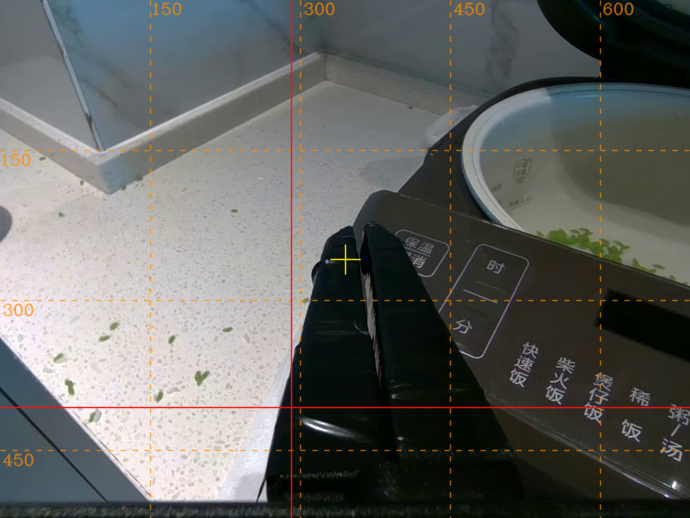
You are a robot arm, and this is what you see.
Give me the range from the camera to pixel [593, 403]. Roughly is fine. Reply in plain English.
The distance between the lens and pixel [593, 403] is 0.14 m.

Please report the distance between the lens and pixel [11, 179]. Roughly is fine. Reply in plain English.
From where the picture was taken, pixel [11, 179] is about 0.56 m away.

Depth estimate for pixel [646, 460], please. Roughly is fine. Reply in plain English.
From the viewpoint of this photo, pixel [646, 460] is 0.12 m away.

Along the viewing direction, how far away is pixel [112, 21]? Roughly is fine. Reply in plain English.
Along the camera's viewing axis, pixel [112, 21] is 0.48 m out.

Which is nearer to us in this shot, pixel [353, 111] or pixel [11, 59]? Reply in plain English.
Of pixel [353, 111] and pixel [11, 59], nearest the camera position is pixel [11, 59].

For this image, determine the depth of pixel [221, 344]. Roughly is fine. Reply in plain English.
The z-distance from the camera to pixel [221, 344] is 0.39 m.

